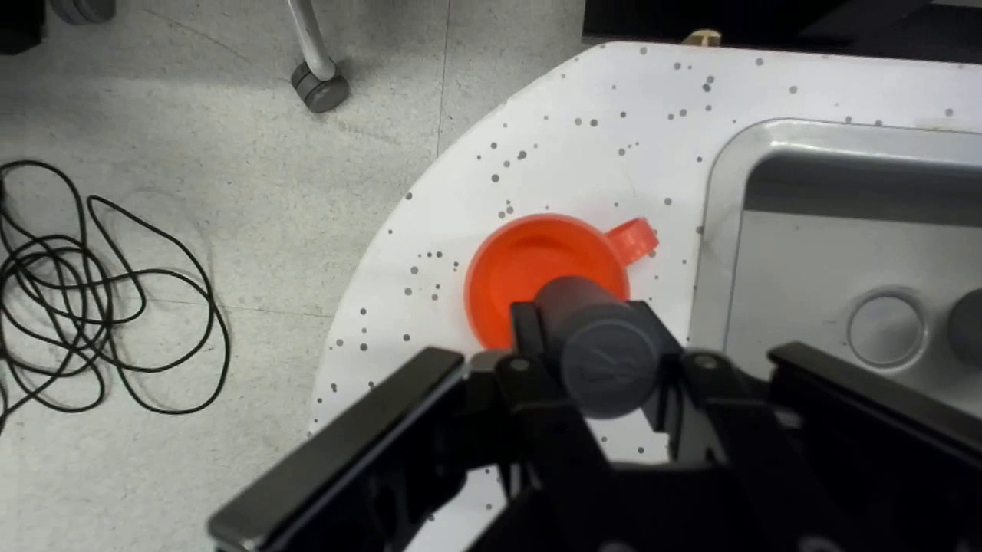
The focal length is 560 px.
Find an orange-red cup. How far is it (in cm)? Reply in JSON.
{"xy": [543, 248], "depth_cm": 23.2}
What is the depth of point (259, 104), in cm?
80.8
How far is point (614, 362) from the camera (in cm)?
13.4
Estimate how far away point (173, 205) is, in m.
0.828
